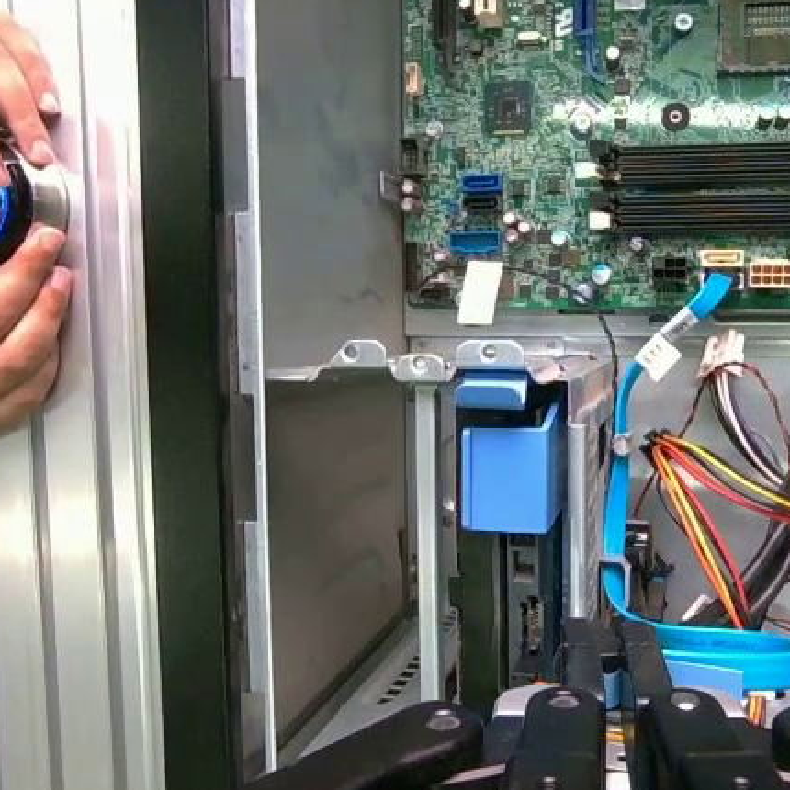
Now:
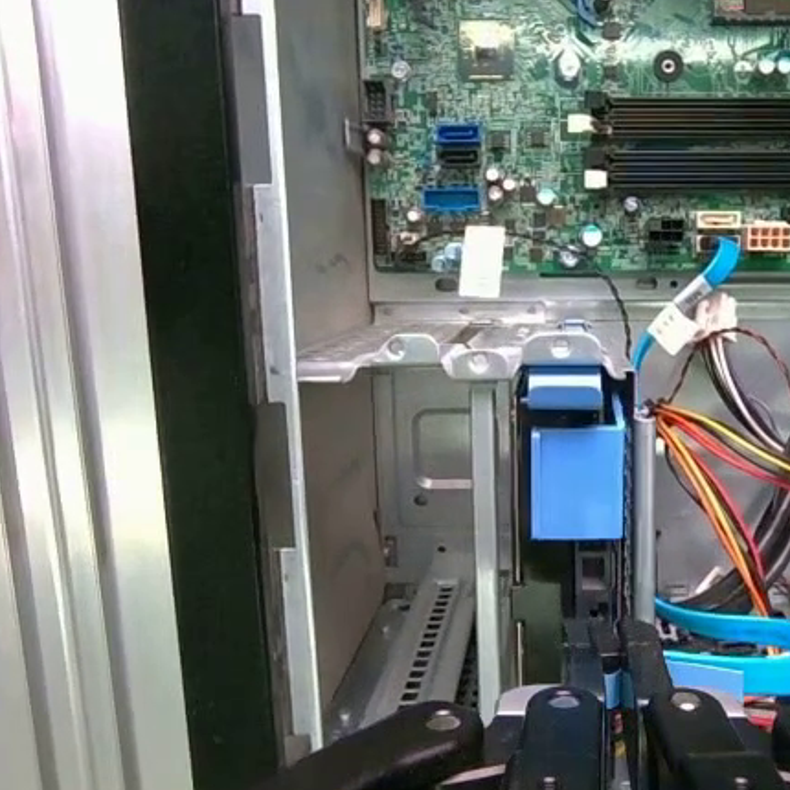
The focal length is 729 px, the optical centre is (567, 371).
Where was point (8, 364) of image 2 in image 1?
[111, 386]
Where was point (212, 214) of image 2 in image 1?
[198, 235]
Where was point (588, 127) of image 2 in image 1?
[594, 173]
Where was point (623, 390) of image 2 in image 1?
[562, 398]
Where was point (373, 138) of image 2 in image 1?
[406, 188]
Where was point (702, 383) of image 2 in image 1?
[710, 417]
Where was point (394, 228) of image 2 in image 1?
[425, 268]
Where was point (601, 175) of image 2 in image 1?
[605, 217]
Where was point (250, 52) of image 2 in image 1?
[237, 107]
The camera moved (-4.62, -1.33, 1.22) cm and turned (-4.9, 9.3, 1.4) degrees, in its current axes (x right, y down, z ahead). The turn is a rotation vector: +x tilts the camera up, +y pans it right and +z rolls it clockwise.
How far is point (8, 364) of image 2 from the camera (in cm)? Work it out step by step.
Match in image 1: (111, 386)
Lens distortion: too large to triangulate
Depth by eye ~ 31.8 cm
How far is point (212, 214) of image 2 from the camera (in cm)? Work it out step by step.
Match in image 1: (198, 235)
Lens distortion: small
With the camera's turn undone = (198, 235) rotated by (4.9, -9.3, -1.4) degrees = (20, 163)
Parallax in x = 20 - 212 = -192 px
Pixels from centre = 20 - 567 = -547 px
Depth = (focal length * move right - pixels from centre * move ahead) / parallax = (729 * (-4.62) - (-547) * 1.22) / (-192) = (-3367.98 - (-667.34)) / (-192) = -2700.64 / (-192) = 14.1 cm
